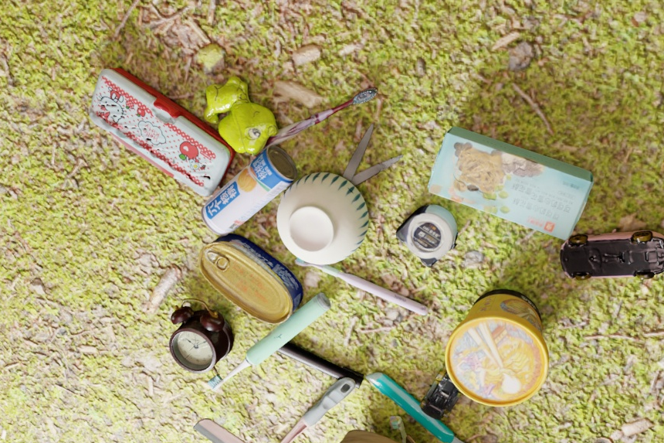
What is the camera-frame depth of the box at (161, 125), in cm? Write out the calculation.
Opposite edges: (96, 85), (226, 172)
True size parallel to the image plane: about 20.4 cm
Apparent size = sqrt((226 - 96)^2 + (172 - 85)^2) = 156 px
Focal length: about 710 px
Distance from the camera = focal length * true size / apparent size = 710 * 20.4 / 156 = 92.8 cm
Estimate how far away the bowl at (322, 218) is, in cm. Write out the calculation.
Opposite edges: (276, 218), (368, 218)
True size parallel to the image plane: about 11.5 cm
Apparent size = 368 - 276 = 92 px
Distance from the camera = focal length * true size / apparent size = 710 * 11.5 / 92 = 88.8 cm
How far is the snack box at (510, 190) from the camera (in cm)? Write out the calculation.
Opposite edges: (436, 156), (585, 206)
True size parallel to the image plane: about 18.2 cm
Apparent size = sqrt((585 - 436)^2 + (206 - 156)^2) = 157 px
Distance from the camera = focal length * true size / apparent size = 710 * 18.2 / 157 = 82.3 cm
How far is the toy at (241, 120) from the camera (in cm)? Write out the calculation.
Opposite edges: (210, 85), (265, 146)
True size parallel to the image plane: about 10.3 cm
Apparent size = sqrt((265 - 210)^2 + (146 - 85)^2) = 82 px
Distance from the camera = focal length * true size / apparent size = 710 * 10.3 / 82 = 89.2 cm
